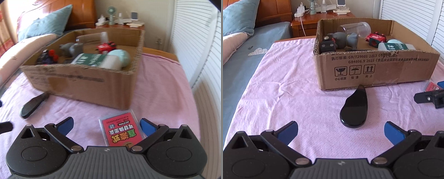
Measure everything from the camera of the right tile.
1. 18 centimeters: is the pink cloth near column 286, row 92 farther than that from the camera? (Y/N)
Y
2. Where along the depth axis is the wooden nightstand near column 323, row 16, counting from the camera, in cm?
88.3 centimeters
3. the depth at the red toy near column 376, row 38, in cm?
31.7 centimeters
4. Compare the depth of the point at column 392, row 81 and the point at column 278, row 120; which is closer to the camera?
the point at column 278, row 120
